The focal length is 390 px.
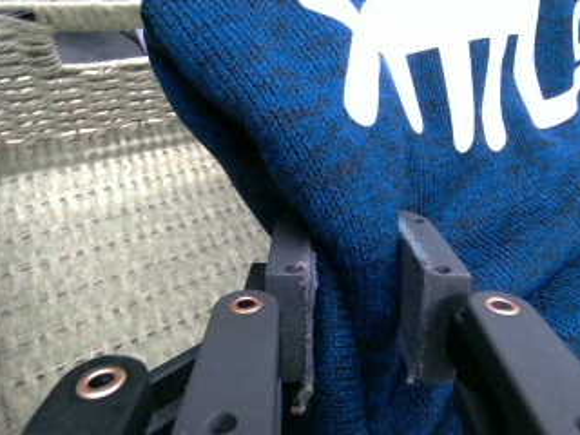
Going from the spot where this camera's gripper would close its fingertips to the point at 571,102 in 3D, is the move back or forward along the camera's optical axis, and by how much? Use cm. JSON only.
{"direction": "forward", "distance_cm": 3.8}

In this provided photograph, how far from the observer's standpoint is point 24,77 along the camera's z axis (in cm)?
29.3

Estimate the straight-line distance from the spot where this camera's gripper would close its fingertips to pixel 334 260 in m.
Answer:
0.024

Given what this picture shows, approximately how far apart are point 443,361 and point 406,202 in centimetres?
4.5

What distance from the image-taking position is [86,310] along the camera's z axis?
0.267 meters

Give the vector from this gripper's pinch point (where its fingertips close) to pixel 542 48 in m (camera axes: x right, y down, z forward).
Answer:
(0.073, -0.068, 0.021)

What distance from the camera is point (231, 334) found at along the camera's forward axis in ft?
0.205

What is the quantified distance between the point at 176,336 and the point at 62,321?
7.2 cm

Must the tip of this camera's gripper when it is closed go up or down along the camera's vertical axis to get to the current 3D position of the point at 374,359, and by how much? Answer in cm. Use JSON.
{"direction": "down", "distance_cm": 2.5}

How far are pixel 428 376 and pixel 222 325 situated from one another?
4.4 centimetres

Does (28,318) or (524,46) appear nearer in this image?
(524,46)

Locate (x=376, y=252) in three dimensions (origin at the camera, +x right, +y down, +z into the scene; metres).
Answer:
(0.019, 0.008, 0.088)

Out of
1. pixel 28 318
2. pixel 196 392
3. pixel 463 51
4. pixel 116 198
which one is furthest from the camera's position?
pixel 116 198

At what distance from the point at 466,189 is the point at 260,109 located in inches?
2.91

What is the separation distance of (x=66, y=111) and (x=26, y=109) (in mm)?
27

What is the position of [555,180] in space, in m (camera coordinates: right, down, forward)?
(0.096, -0.013, 0.136)

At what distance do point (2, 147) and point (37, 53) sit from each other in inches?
3.53

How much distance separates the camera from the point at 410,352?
0.266ft

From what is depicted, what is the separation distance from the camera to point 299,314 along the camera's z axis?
76mm

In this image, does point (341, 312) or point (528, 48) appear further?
point (528, 48)

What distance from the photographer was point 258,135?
0.081 meters

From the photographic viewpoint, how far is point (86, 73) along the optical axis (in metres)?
0.311

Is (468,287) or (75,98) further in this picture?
(75,98)

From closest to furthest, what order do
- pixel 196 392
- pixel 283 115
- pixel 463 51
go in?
pixel 196 392
pixel 283 115
pixel 463 51

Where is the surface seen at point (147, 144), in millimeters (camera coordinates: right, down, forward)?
(-126, -65, 359)

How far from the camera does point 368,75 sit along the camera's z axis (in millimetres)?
91

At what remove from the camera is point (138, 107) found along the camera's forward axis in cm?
35.3
